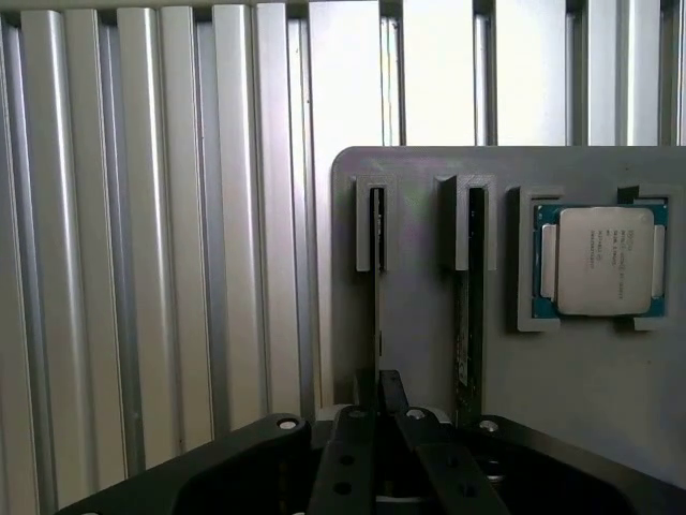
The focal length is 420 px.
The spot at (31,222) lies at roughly 7.2 inches from the camera.
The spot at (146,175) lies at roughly 7.1 inches from the camera.
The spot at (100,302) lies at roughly 7.2 inches from the camera.
